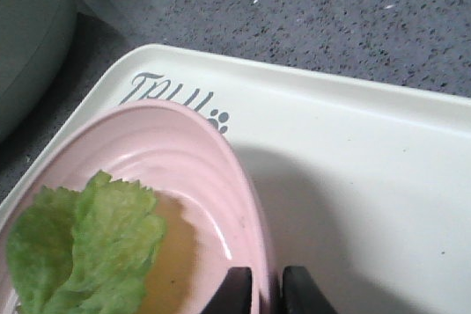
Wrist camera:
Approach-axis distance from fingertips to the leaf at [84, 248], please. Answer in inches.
approximately 2.4in
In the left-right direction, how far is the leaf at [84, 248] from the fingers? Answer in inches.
left: 3.0in
